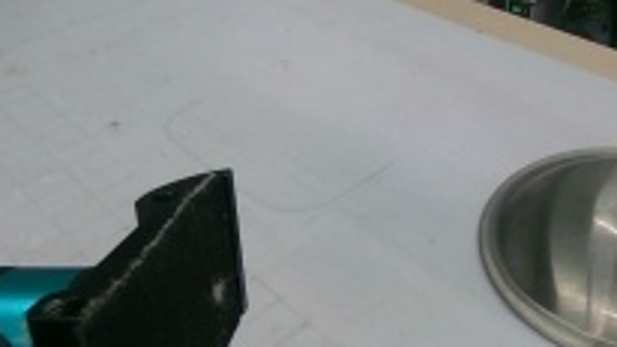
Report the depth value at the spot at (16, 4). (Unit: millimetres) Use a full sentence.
The estimated depth of the spot at (16, 4) from the camera is 623 mm.
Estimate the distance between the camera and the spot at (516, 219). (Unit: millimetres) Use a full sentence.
Looking through the camera, the spot at (516, 219) is about 304 mm away.
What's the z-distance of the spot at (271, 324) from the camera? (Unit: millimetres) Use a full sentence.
The camera is separated from the spot at (271, 324) by 283 mm.
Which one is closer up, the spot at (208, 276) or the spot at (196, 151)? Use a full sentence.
In this photo, of the spot at (208, 276) and the spot at (196, 151), the one closer to the camera is the spot at (208, 276).
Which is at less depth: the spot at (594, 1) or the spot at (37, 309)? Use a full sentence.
Out of the spot at (594, 1) and the spot at (37, 309), closest to the camera is the spot at (37, 309).
